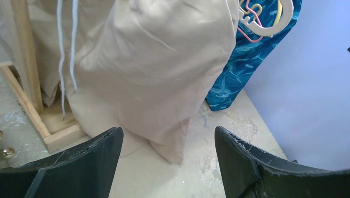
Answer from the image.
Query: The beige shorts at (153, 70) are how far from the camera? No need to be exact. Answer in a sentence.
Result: I'd say 24 cm.
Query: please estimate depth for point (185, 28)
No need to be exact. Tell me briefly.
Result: Depth: 20 cm.
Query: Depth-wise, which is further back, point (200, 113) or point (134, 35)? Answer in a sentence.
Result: My answer is point (200, 113).
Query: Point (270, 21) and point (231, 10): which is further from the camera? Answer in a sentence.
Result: I'd go with point (270, 21).
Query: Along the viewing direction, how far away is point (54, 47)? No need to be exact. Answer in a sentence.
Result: The camera is 29 cm from point (54, 47).
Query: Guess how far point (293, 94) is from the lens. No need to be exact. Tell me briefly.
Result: Looks like 74 cm.
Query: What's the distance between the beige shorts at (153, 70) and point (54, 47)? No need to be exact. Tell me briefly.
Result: Straight line: 18 cm.
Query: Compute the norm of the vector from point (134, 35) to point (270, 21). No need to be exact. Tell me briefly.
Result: ~42 cm
